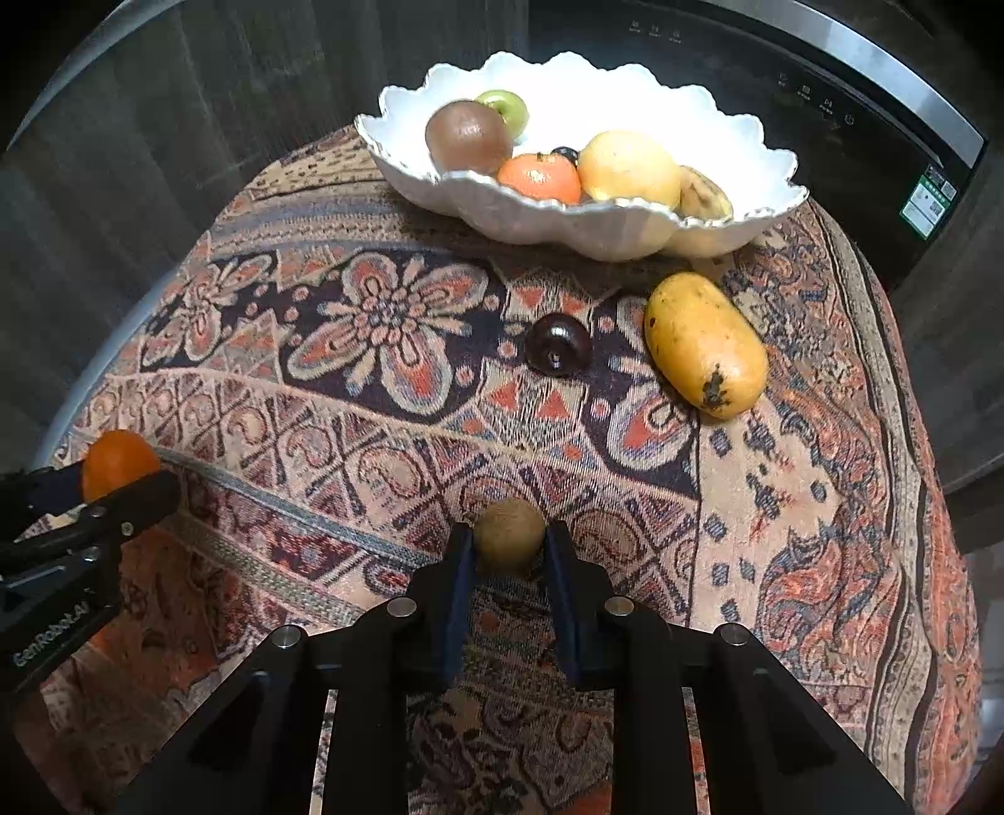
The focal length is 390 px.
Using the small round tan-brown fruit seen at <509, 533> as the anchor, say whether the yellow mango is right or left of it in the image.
Right.
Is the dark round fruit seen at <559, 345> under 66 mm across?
Yep.
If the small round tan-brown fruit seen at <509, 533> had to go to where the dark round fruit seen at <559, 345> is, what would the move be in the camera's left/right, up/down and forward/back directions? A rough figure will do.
20 mm right, 63 mm up, 41 mm forward.
